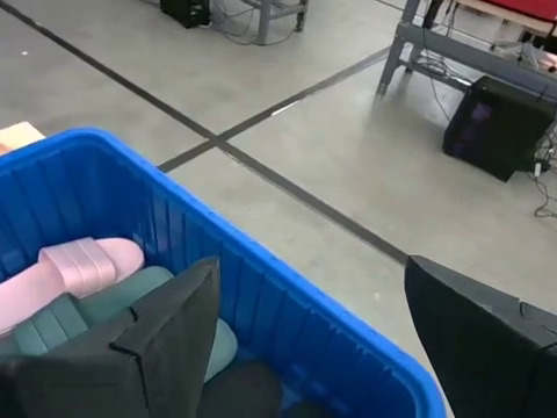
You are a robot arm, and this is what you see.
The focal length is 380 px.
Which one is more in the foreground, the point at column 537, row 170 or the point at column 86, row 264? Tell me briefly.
The point at column 86, row 264, it seems.
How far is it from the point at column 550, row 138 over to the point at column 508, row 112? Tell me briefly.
0.48 m
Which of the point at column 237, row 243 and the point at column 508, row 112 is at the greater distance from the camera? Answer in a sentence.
That would be the point at column 508, row 112.
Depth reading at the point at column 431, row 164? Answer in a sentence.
The depth is 2.43 m.
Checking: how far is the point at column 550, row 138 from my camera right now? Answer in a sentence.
The camera is 2.39 m from the point at column 550, row 138.
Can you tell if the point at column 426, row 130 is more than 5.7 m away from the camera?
nope
